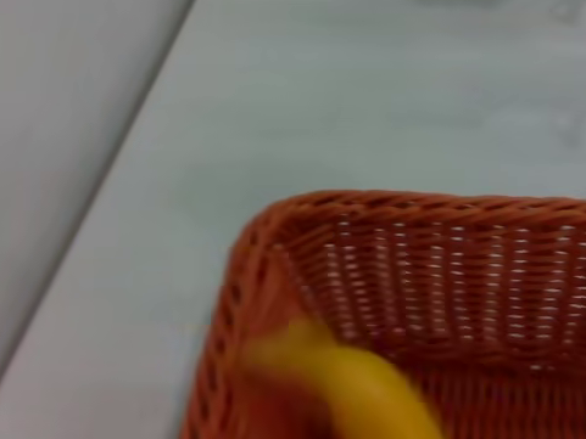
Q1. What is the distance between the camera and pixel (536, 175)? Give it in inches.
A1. 19.3

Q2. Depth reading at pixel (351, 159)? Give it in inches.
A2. 20.4

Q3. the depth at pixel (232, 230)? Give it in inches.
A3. 19.6

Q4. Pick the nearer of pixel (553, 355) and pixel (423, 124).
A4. pixel (553, 355)

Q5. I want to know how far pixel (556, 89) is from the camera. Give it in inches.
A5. 21.0

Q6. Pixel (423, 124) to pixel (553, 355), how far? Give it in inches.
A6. 7.9

